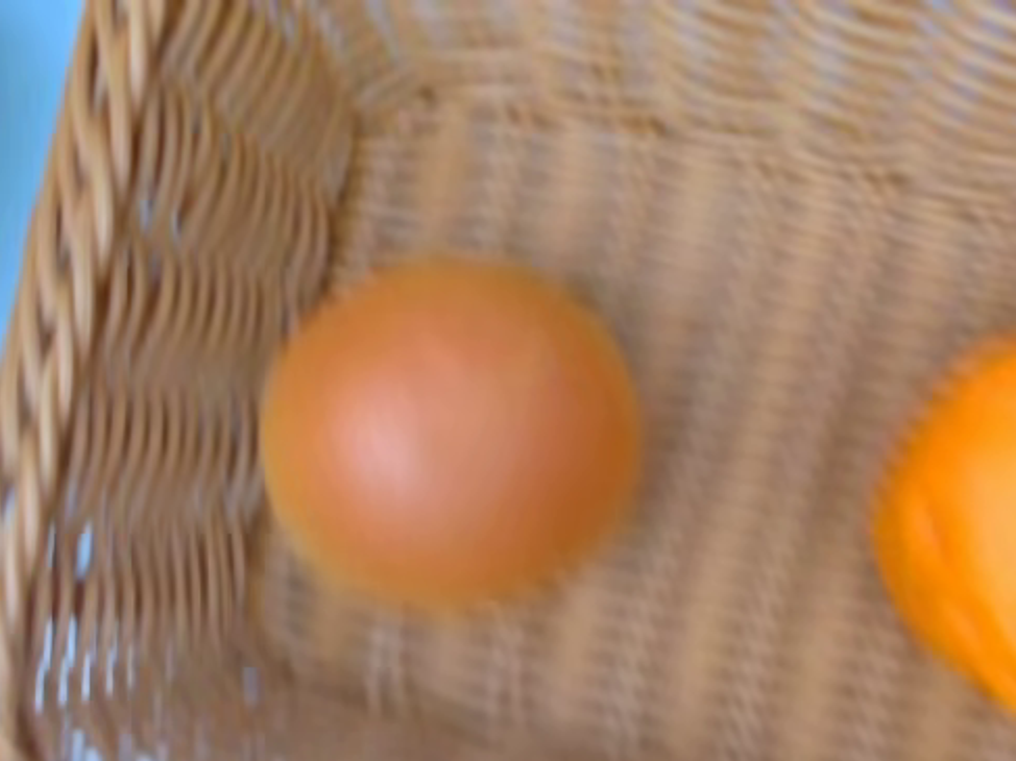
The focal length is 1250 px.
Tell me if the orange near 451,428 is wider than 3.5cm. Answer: yes
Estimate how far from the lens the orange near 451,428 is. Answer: 211mm
